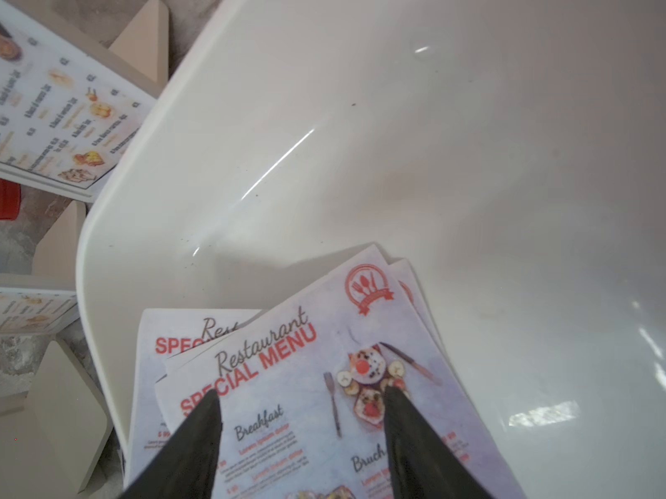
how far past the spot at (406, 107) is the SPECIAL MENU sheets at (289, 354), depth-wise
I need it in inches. About 0.9 inches
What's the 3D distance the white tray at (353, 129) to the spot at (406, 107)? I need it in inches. About 1.1 inches
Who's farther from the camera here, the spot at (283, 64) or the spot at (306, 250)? The spot at (306, 250)
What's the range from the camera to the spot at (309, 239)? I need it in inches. About 6.4 inches
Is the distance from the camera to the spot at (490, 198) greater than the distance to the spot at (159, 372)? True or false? False
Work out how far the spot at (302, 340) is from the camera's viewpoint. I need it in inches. About 6.1 inches
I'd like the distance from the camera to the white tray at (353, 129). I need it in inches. About 5.7 inches
